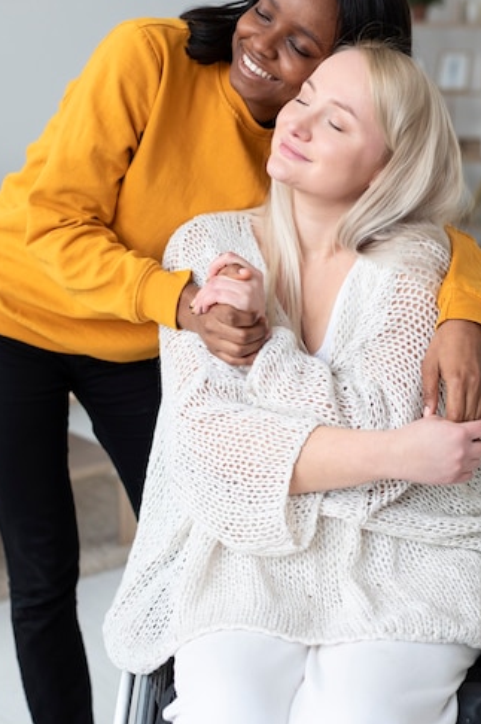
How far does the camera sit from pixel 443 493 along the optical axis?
1.22m

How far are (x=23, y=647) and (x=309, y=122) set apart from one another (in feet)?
2.75

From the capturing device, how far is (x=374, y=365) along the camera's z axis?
1202mm

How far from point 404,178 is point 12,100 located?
10.6 feet

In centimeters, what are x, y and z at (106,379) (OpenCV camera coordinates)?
(-18, 2, 151)

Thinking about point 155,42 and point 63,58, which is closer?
point 155,42

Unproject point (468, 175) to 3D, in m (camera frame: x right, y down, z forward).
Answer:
(1.18, -0.97, 5.70)

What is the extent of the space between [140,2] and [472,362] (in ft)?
12.0

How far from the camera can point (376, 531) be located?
118cm

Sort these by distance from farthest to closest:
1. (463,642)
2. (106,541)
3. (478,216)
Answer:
(478,216)
(106,541)
(463,642)

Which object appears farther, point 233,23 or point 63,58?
point 63,58

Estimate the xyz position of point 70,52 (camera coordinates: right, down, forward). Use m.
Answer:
(-0.67, -1.21, 4.33)

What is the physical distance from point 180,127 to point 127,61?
0.11 meters

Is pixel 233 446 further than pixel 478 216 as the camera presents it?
No

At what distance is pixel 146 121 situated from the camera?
4.44 feet

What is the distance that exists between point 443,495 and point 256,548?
0.72ft

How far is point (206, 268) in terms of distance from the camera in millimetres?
1309

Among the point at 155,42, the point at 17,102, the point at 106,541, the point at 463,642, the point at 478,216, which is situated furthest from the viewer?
the point at 478,216

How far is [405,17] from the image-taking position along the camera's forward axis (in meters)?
1.33

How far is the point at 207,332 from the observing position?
1.22 m

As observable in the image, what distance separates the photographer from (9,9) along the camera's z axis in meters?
4.13

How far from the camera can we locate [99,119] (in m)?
1.32

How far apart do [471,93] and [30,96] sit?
2.15 meters
